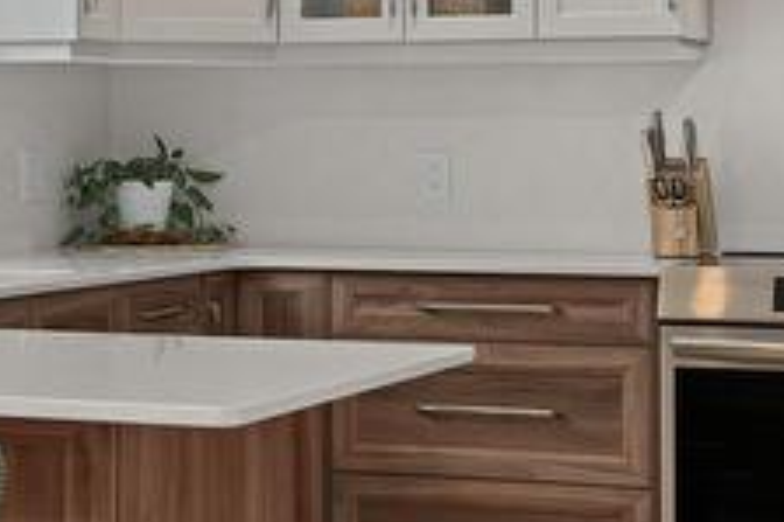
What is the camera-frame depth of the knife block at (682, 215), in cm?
507.8
